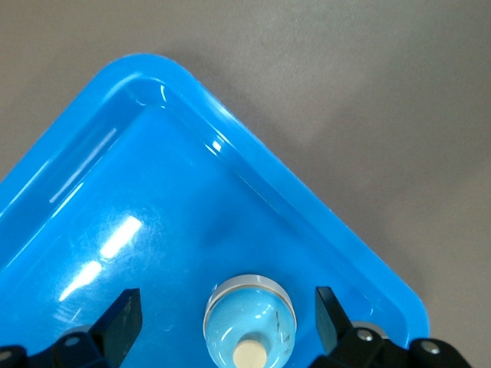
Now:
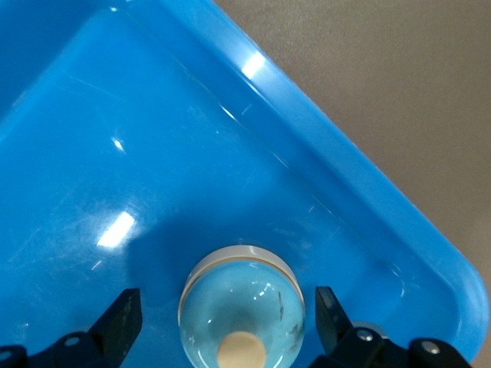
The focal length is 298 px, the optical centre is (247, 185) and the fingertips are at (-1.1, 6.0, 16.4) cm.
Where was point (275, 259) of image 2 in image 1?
[275, 286]
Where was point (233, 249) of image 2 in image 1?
[245, 278]
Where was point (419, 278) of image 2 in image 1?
[380, 302]
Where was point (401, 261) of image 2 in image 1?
[366, 289]
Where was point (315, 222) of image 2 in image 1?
[305, 259]
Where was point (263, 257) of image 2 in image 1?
[266, 285]
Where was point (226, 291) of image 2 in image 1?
[239, 310]
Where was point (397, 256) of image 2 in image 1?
[363, 286]
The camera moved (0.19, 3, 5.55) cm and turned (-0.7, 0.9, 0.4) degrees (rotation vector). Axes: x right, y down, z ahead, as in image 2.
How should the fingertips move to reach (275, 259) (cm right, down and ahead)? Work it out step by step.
In image 1: (275, 286)
Lens distortion: small
With the camera's turn undone = (275, 286) rotated by (0.7, -0.9, -0.4) degrees = (271, 282)
Disparity in y = 282 - 259 = 23 px
Pixels from centre = 282 - 185 = 97 px
Depth = (focal length * move down - pixels from centre * move ahead) / disparity = (298 * 3 - 97 * 5.55) / 23 = (894 - 538.35) / 23 = 355.65 / 23 = 15.5 cm
Right of the camera = (x - centre x) * depth / focal length = (275 - 247) * 15.5 / 298 = 1.5 cm
Down from the camera = (y - centre y) * depth / focal length = (259 - 185) * 15.5 / 298 = 3.8 cm
From the fingertips = (right, down, depth) - fingertips = (1.5, 3.8, 15.5) - (-1.1, 6.0, 16.4) = (2.6, -2.2, -0.9) cm
Between the fingers? no
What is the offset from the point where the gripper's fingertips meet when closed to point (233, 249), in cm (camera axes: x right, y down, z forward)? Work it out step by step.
In image 1: (245, 278)
Lens distortion: small
With the camera's turn undone = (245, 278) rotated by (0.7, -0.9, -0.4) degrees = (241, 274)
Disparity in y = 274 - 249 = 25 px
Pixels from centre = 274 - 185 = 89 px
Depth = (focal length * move down - pixels from centre * move ahead) / disparity = (298 * 3 - 89 * 5.55) / 25 = (894 - 493.95) / 25 = 400.05 / 25 = 16.0 cm
Right of the camera = (x - centre x) * depth / focal length = (233 - 247) * 16.0 / 298 = -0.8 cm
Down from the camera = (y - centre y) * depth / focal length = (249 - 185) * 16.0 / 298 = 3.4 cm
From the fingertips = (right, down, depth) - fingertips = (-0.8, 3.4, 16.0) - (-1.1, 6.0, 16.4) = (0.3, -2.6, -0.4) cm
Between the fingers? no
